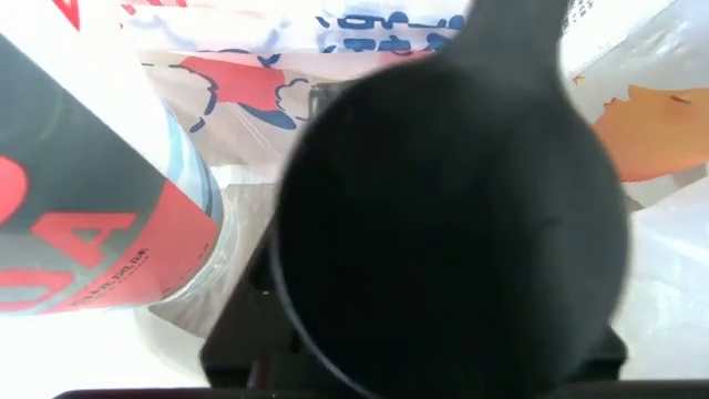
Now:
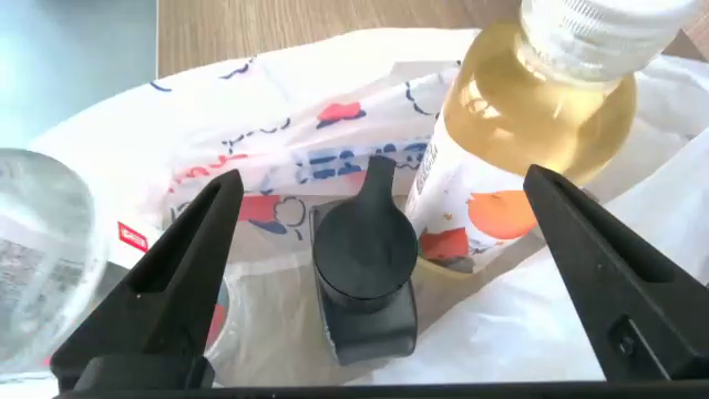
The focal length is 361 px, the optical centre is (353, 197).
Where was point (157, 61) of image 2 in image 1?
out of view
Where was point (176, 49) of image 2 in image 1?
out of view
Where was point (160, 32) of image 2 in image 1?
out of view
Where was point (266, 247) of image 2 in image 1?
[264, 147]
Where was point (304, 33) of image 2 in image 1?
out of view
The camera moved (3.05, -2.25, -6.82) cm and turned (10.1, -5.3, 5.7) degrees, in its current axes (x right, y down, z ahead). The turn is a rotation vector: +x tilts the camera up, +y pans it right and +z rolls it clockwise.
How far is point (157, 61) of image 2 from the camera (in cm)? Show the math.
Same point in image 1: out of view, so can't triangulate
Depth by eye ≈ 25.4 cm
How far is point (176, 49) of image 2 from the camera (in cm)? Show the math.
Same point in image 1: out of view, so can't triangulate
Depth by eye ≈ 25.9 cm
